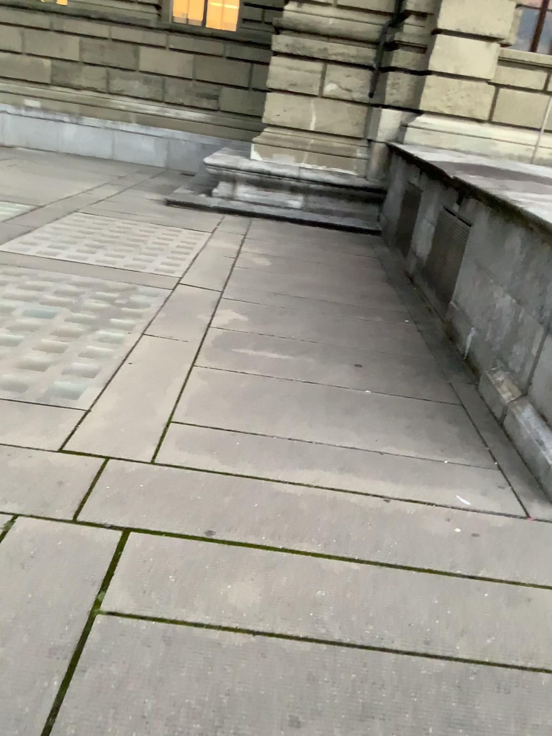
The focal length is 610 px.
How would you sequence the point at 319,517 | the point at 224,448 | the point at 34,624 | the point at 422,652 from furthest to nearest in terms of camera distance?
1. the point at 224,448
2. the point at 319,517
3. the point at 422,652
4. the point at 34,624

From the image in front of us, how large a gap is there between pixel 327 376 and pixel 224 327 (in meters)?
0.96

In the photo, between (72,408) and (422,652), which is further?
(72,408)

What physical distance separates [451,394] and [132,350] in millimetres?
2045

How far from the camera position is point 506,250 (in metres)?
3.99

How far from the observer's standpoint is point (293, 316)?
489 centimetres

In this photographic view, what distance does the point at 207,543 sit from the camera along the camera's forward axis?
7.36ft

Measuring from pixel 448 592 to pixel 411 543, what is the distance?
26 centimetres

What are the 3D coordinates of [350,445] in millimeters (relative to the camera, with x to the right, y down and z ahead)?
(385, 435, 3092)

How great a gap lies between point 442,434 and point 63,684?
7.63 feet

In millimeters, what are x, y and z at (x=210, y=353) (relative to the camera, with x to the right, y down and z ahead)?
(-419, -41, 3928)

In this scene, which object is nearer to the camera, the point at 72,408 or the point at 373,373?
the point at 72,408

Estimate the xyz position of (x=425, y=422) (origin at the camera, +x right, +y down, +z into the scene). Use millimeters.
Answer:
(856, 356, 3465)

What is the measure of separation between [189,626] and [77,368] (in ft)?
6.41

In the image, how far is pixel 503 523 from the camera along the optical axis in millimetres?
2623

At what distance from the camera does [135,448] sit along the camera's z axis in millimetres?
2764

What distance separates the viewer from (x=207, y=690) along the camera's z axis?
1681mm

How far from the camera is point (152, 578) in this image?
80.4 inches

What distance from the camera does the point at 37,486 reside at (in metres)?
2.41

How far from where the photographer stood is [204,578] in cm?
208

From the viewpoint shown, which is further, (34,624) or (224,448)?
(224,448)

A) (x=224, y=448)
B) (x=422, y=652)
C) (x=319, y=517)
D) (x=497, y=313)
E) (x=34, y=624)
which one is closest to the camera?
(x=34, y=624)

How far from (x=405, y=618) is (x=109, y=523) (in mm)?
1107
